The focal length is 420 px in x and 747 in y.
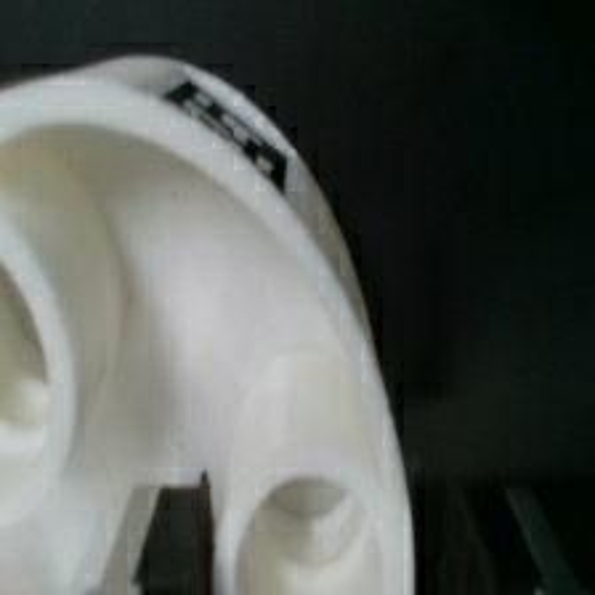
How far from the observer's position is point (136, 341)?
0.289 ft

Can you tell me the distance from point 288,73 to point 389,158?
2.3 centimetres

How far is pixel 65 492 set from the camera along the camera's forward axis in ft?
0.306

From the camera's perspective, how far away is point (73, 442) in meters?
0.072

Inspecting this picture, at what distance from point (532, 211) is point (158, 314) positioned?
0.080 meters

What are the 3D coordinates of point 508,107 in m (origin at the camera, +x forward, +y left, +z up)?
(0.086, -0.042, 0.021)

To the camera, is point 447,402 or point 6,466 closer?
point 6,466

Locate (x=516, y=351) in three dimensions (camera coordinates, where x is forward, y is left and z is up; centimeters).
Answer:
(9.7, -4.9, -0.8)

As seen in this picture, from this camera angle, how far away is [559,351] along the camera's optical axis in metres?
0.096

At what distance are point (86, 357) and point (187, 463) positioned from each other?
2.7cm

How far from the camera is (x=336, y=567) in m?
0.081

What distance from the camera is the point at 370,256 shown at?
93mm

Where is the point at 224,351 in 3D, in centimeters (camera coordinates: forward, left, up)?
(8.8, 1.6, -0.7)

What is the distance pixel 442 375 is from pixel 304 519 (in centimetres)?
3.8

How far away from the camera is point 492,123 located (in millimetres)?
87

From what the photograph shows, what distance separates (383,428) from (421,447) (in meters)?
0.040

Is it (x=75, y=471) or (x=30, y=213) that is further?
(x=75, y=471)

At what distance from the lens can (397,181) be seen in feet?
0.293

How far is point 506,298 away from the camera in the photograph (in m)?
0.094

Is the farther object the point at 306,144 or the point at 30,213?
the point at 306,144
